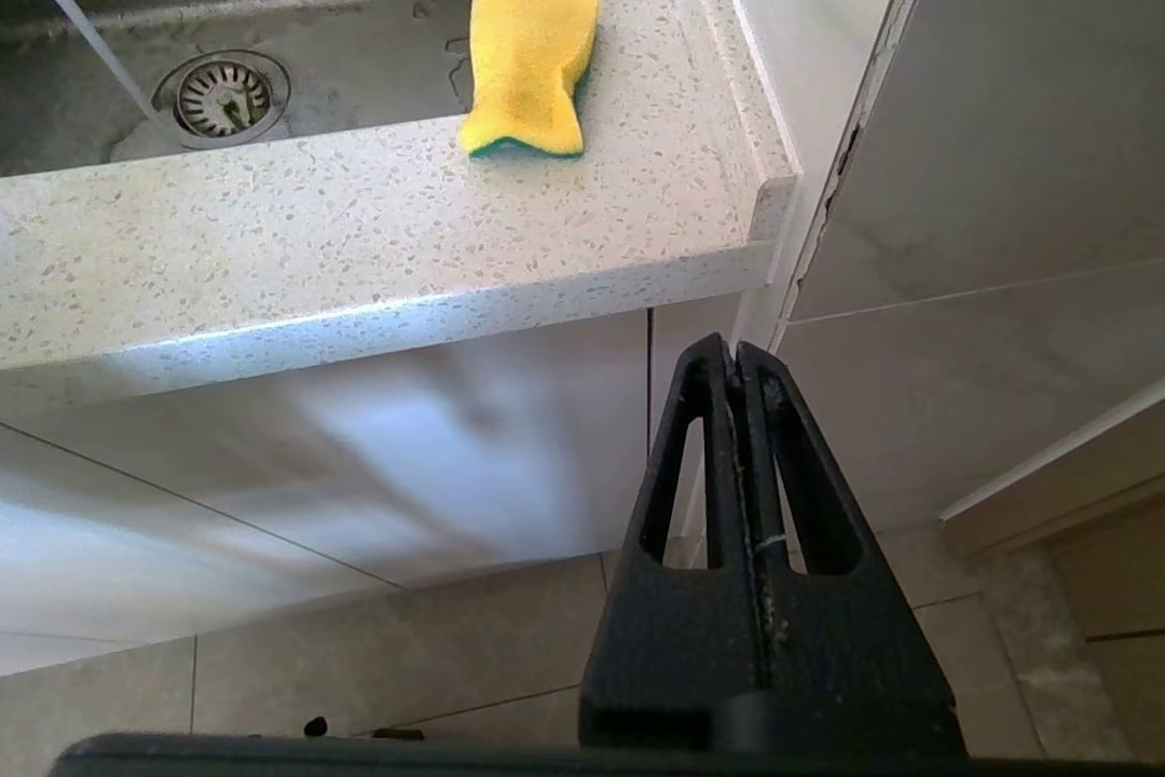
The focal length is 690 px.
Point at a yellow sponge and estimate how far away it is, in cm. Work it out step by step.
Position in the image: (530, 33)
Endpoints: (474, 71), (577, 81)
Span in the image = √((577 - 474)² + (81 - 71)²) = 103 px
True span ≈ 4.8 cm
Depth = focal length · true span / span in the image = 690 · 4.8 / 103 = 32.2 cm
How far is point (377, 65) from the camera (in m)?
0.632
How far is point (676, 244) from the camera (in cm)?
29.8
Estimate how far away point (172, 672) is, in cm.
110.1
